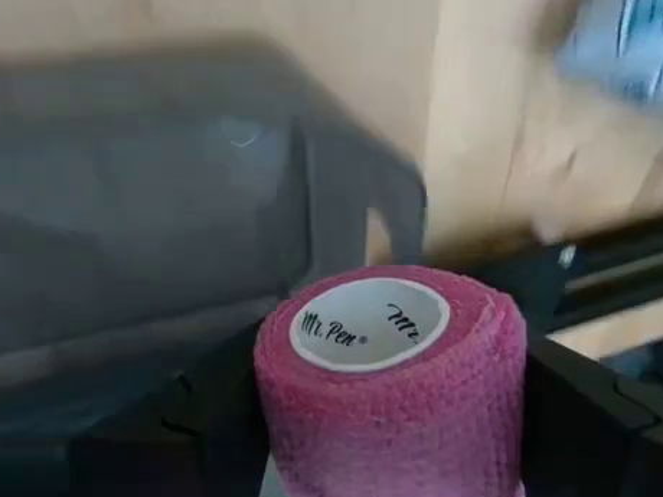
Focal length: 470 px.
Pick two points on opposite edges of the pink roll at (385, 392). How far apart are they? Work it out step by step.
Actual span ≈ 4.4 cm
Opposite edges: (260, 392), (522, 392)
Span in the image = 522 - 260 = 262 px
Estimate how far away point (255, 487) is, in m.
0.08
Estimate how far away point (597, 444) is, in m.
0.07
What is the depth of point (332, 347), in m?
0.08
